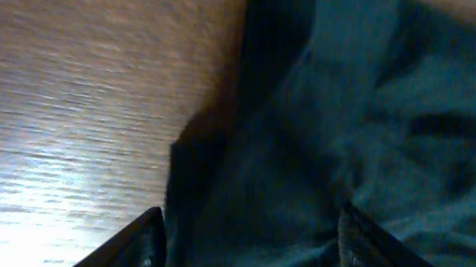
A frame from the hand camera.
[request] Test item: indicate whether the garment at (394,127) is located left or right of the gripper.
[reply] Right.
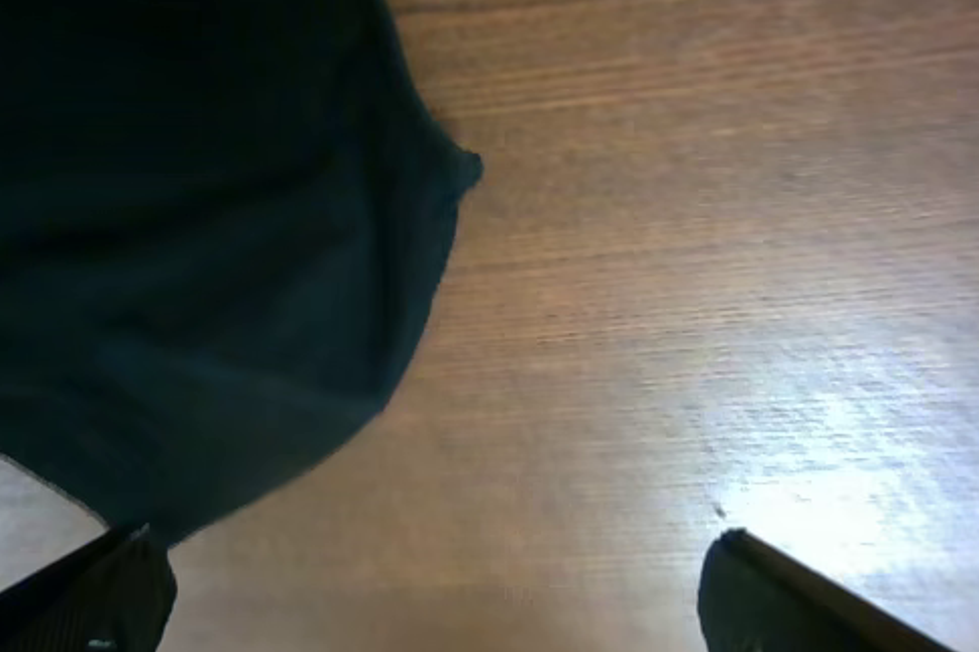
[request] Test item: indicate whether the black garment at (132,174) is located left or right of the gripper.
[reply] Left.
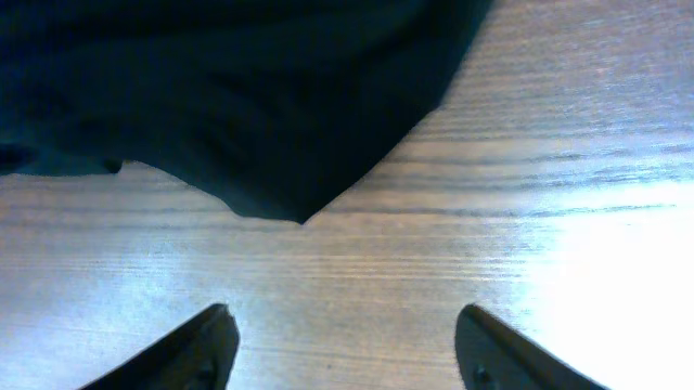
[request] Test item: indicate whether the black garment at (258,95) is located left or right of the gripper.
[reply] Left.
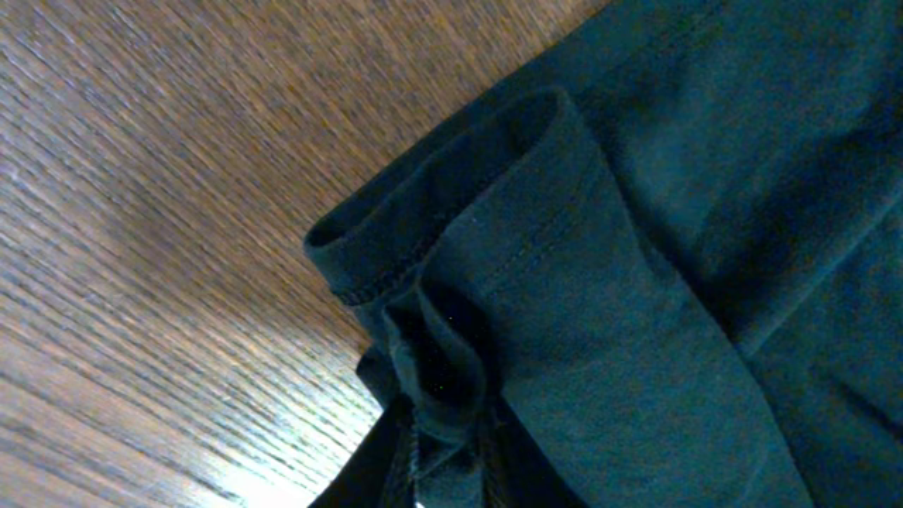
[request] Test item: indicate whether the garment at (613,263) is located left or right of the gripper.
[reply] Right.
